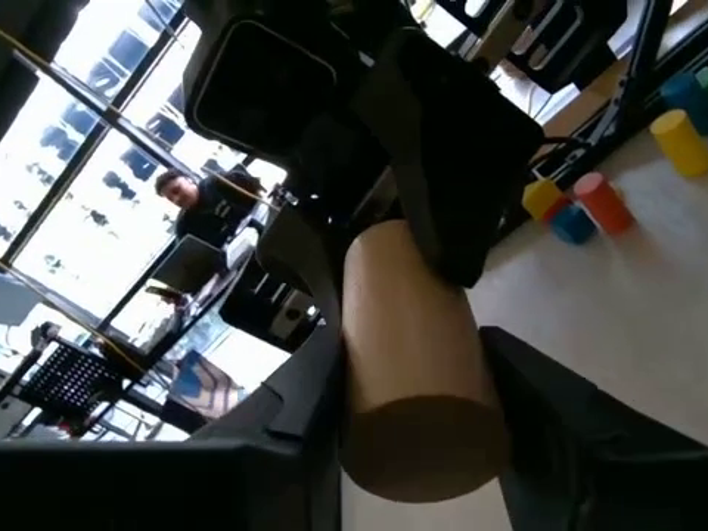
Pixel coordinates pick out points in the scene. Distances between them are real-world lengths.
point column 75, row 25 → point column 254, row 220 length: 2.0m
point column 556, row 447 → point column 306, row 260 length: 0.1m
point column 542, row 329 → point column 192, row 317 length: 1.9m
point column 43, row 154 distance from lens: 3.2m
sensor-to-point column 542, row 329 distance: 0.5m
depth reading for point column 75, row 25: 3.0m
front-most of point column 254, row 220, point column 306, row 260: Point column 306, row 260
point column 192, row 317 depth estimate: 2.1m
